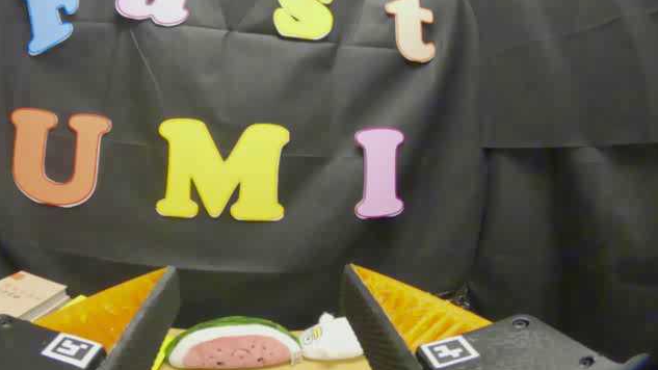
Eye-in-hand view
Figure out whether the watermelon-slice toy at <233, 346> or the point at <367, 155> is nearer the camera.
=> the watermelon-slice toy at <233, 346>
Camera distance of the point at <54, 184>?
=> 68.6 cm
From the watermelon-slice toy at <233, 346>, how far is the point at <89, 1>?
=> 113.1 cm
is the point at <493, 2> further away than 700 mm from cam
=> yes
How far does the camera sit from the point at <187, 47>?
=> 77.4 cm
